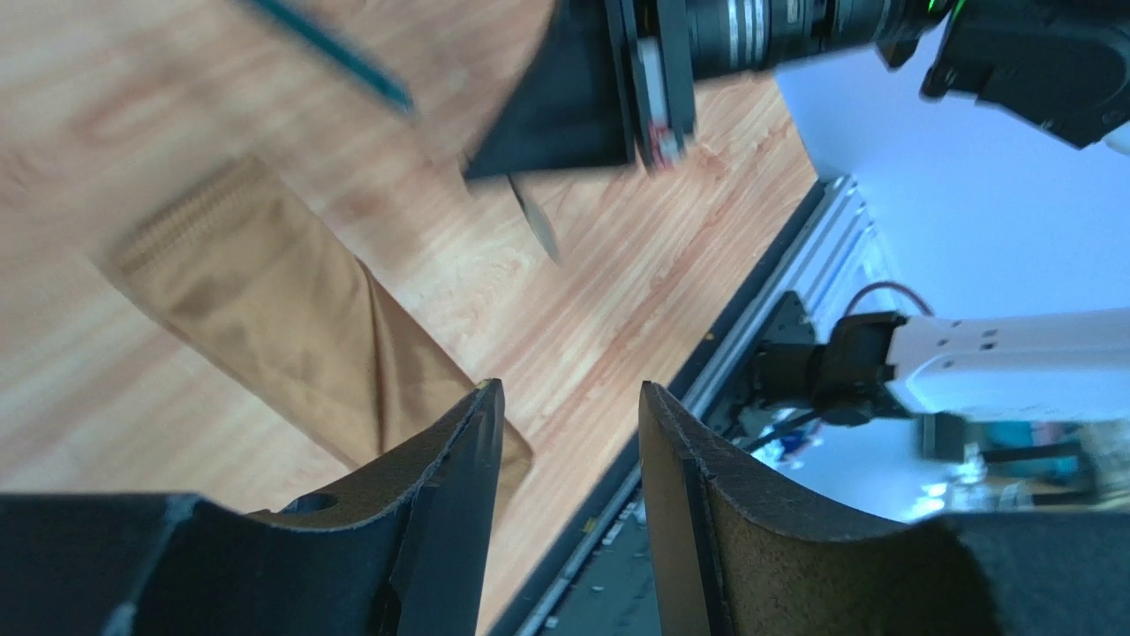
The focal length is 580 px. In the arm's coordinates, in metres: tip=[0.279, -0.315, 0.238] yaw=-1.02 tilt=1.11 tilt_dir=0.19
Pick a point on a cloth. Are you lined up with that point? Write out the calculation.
Cloth: at (237, 268)
Spot straight below the gripper: (348, 391)
Gap right in the picture ≈ -0.061 m
Gap up in the picture ≈ 0.062 m
Picture right, in the arm's axes = (cos(yaw), sin(yaw)) = (cos(-1.02), sin(-1.02)) = (0.523, -0.852)
Picture up, in the arm's axes = (-sin(yaw), cos(yaw)) = (0.852, 0.523)
Move = gap right × picture right + gap up × picture up = -0.061 × (0.523, -0.852) + 0.062 × (0.852, 0.523) = (0.021, 0.084) m
Goal = tip + move = (0.279, -0.315) + (0.021, 0.084) = (0.300, -0.231) m
Distance to move = √(0.021² + 0.084²) = 0.087 m
Lined up (within 0.02 m)? 0.087 ≥ 0.02, so no
